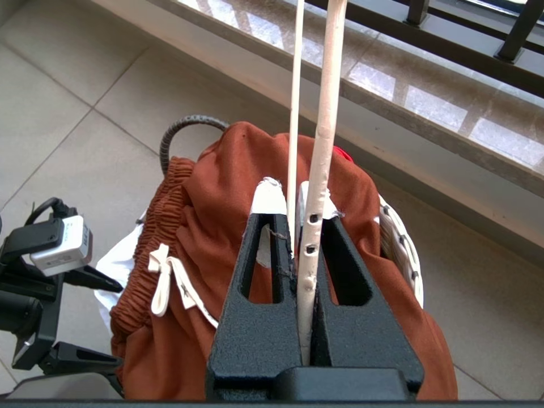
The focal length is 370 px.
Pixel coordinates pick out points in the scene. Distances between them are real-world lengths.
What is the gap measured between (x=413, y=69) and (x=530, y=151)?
189 mm

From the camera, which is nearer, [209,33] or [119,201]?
[209,33]

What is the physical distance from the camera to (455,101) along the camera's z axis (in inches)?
19.94

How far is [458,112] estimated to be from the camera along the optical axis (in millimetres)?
501

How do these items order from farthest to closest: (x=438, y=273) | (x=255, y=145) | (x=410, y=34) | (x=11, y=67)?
(x=11, y=67)
(x=438, y=273)
(x=410, y=34)
(x=255, y=145)

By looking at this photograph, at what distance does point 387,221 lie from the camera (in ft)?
1.280

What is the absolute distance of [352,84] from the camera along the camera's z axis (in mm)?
552

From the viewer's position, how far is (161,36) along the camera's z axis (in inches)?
36.30

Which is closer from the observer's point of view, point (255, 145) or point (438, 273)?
point (255, 145)

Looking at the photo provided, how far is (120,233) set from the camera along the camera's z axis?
865 mm

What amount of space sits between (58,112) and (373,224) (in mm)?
1042

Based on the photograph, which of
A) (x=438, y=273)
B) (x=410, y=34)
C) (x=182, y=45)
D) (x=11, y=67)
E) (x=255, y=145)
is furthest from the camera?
(x=11, y=67)

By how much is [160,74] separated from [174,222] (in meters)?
0.740

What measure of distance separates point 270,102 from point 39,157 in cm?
67.5

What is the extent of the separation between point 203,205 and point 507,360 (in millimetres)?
602

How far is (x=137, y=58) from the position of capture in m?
1.040

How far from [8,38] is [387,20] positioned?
129.9cm

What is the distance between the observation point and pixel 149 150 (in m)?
0.928

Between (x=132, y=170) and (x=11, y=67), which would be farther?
(x=11, y=67)

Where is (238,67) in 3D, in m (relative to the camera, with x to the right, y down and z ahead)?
(-0.070, -0.291, 0.776)

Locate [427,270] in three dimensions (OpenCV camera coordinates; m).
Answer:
(0.296, 0.125, 0.705)

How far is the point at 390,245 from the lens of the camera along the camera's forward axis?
0.383 meters

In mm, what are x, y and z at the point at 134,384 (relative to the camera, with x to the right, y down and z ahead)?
(-143, 188, 375)
